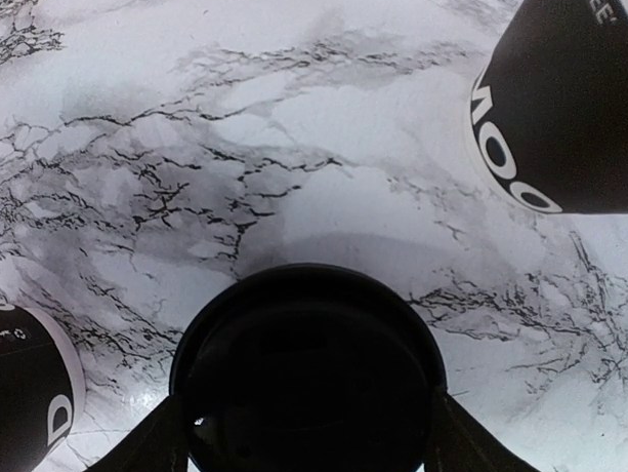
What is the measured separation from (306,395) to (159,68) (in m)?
0.135

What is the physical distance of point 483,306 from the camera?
4.84 inches

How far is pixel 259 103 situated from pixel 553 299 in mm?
143

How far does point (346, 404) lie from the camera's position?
88 mm

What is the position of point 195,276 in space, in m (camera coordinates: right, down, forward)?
(-0.043, 0.015, 0.123)

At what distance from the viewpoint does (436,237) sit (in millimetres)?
124

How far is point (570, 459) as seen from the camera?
119 mm

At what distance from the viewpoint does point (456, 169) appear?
12.6cm

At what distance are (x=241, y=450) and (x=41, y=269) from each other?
115 millimetres

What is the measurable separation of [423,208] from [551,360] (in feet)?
0.290

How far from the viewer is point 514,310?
0.403ft

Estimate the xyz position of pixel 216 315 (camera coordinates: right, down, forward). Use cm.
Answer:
(-2.8, 2.3, 9.7)

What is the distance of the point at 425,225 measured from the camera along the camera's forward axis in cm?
12.4

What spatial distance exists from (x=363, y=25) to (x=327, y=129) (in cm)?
5.1

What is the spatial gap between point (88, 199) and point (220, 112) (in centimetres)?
6.5

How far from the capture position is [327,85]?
0.417 ft

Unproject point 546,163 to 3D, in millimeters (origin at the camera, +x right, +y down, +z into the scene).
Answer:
(63, -19, 80)

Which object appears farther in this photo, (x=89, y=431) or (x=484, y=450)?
(x=89, y=431)

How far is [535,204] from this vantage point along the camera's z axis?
104mm

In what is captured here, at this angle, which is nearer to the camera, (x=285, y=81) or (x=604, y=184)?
(x=604, y=184)

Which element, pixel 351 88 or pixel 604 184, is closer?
pixel 604 184
